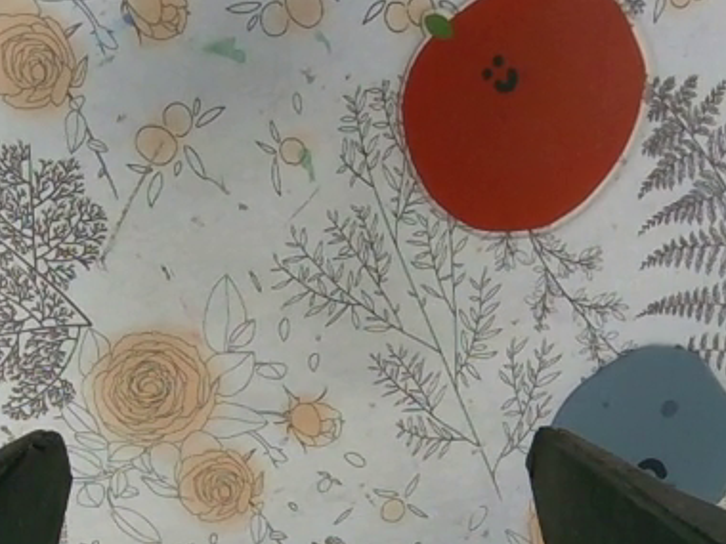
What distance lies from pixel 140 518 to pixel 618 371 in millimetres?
179

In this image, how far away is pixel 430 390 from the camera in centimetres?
29.0

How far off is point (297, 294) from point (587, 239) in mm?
104

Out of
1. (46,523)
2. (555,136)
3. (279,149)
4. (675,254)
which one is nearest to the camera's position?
(46,523)

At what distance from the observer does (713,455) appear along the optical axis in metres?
0.326

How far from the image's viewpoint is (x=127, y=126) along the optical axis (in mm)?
248

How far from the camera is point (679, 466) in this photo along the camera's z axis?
323 millimetres

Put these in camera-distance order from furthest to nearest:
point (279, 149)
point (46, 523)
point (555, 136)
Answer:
1. point (555, 136)
2. point (279, 149)
3. point (46, 523)

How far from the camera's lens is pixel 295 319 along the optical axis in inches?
10.73

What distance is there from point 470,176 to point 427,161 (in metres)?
0.016

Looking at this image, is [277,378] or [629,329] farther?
[629,329]

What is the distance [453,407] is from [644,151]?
0.110 meters

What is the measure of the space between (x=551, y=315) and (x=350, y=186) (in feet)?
0.285

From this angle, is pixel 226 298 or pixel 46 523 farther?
pixel 226 298

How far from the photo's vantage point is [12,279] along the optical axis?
246 mm

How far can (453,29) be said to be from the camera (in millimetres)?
269

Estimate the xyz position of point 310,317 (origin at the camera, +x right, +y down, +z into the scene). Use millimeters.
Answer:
(-18, 16, 274)

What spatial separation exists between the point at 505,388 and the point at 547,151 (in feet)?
0.273

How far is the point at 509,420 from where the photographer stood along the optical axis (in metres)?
0.301

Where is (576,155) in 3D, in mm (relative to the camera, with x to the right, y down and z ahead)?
(71, -39, 288)

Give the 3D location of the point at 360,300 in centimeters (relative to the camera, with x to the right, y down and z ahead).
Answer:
(-0.1, 1.0, 27.7)

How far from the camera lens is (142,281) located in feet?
0.842
